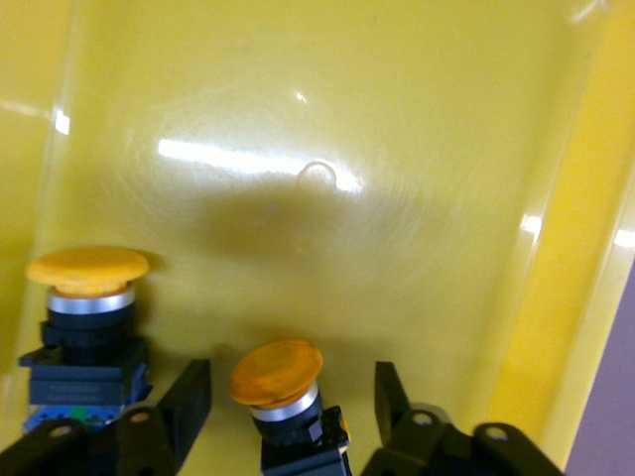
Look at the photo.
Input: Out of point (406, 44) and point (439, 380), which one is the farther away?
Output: That's point (439, 380).
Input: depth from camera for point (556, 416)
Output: Roughly 0.174 m.
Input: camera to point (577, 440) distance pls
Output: It's roughly 0.200 m from the lens.
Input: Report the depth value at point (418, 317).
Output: It's about 0.184 m away.
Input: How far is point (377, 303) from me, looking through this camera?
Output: I'd estimate 0.180 m.
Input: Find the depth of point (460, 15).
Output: That's 0.166 m.
